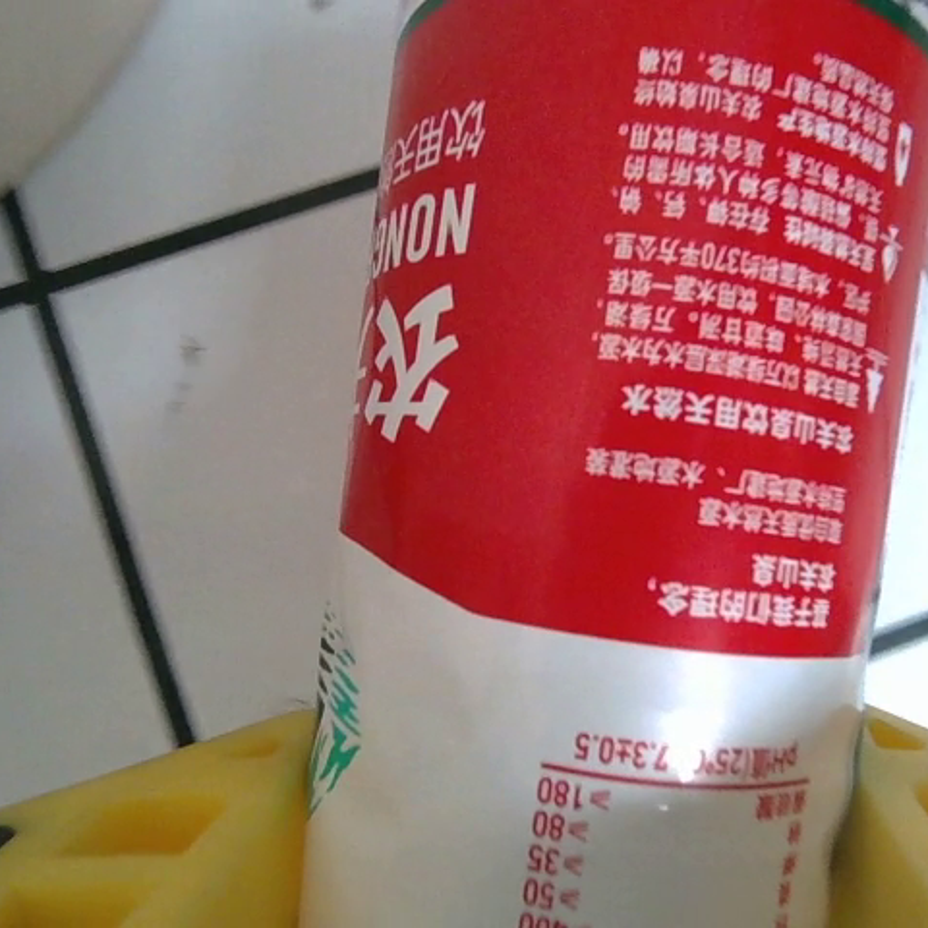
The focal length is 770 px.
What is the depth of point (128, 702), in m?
0.120
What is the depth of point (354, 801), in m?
0.064
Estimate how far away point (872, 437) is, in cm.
6.2
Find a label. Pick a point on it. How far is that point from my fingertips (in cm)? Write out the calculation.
Where the fingertips would meet: pixel (558, 746), depth ~ 9.4 cm
Label: pixel (656, 221), depth ~ 5.5 cm
Ahead = object depth - fingertip depth = 5.5 - 9.4 = -3.9 cm
Right of the fingertips ~ 0.6 cm
Down from the fingertips ~ -5.2 cm
Straight-line distance = sqrt(ahead**2 + right**2 + down**2) = sqrt((-3.9)**2 + 0.6**2 + (-5.2)**2) = 6.5 cm
